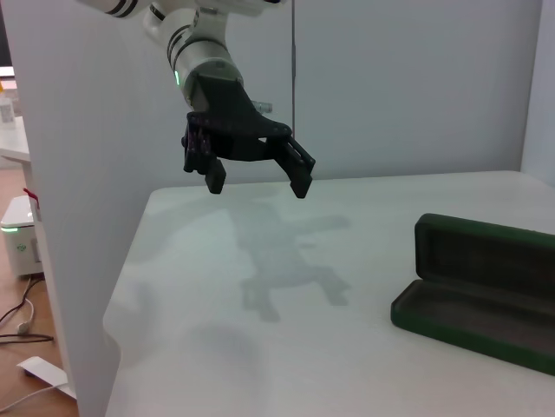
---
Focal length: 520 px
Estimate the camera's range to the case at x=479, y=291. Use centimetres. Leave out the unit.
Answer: 47.1
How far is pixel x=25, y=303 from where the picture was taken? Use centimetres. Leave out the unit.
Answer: 201.7
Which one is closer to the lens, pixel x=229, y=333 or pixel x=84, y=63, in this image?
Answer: pixel x=229, y=333
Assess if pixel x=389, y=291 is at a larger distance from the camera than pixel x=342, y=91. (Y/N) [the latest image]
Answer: N
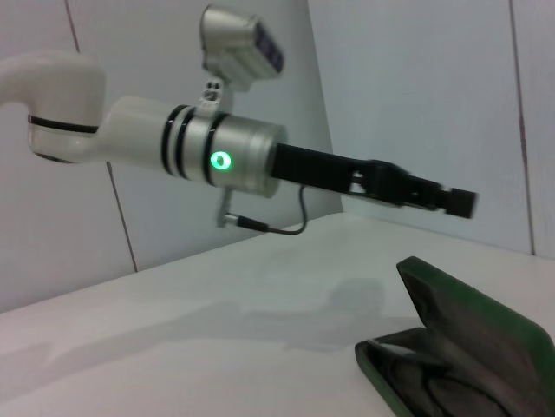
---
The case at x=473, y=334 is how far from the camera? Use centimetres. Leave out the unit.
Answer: 33.7
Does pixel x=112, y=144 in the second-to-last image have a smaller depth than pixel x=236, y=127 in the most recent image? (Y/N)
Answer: N
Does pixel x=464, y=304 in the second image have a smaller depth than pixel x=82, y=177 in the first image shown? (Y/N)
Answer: Y
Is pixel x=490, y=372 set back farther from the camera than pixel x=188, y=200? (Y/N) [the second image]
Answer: N
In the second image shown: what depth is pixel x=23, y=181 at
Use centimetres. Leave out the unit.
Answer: 69.8
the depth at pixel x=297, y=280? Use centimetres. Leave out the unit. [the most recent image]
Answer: 64.6
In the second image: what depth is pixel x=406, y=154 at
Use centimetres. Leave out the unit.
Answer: 72.0
